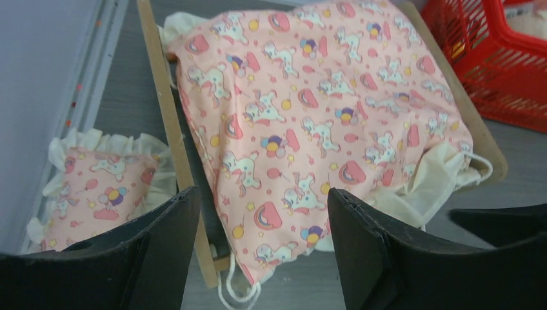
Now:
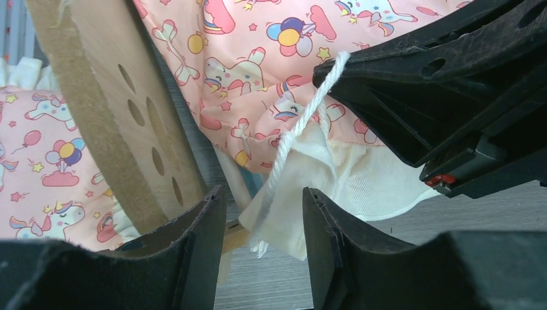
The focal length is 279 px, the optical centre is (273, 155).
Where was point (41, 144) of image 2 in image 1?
[97, 189]
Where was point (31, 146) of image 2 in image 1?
[90, 189]
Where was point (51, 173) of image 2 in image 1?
[100, 209]
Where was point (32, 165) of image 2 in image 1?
[88, 202]
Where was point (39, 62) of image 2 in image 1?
[100, 132]
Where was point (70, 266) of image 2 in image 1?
on the gripper
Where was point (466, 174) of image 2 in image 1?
moved
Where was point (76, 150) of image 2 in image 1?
[120, 195]
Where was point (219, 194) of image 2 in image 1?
on the gripper
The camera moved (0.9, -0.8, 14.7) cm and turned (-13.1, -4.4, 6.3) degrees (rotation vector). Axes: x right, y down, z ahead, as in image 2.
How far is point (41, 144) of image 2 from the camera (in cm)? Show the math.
Match in image 1: (97, 189)
Lens distortion: small
With the camera's turn undone = (97, 189) rotated by (13.1, 4.4, -6.3) degrees = (128, 142)
Parallax in x = 128 - 41 = 87 px
Pixels from centre = 128 - 273 = -145 px
Depth = (focal length · move right - pixels from centre · move ahead) / parallax = (279 · 0.9 - (-145) · 14.7) / 87 = (251.1 - (-2131.5)) / 87 = 2382.6 / 87 = 27.4 cm
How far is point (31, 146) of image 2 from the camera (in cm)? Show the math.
Match in image 1: (90, 189)
Lens distortion: small
With the camera's turn undone = (90, 189) rotated by (13.1, 4.4, -6.3) degrees = (122, 143)
Parallax in x = 122 - 31 = 91 px
Pixels from centre = 122 - 273 = -151 px
Depth = (focal length · move right - pixels from centre · move ahead) / parallax = (279 · 0.9 - (-151) · 14.7) / 91 = (251.1 - (-2219.7)) / 91 = 2470.8 / 91 = 27.2 cm
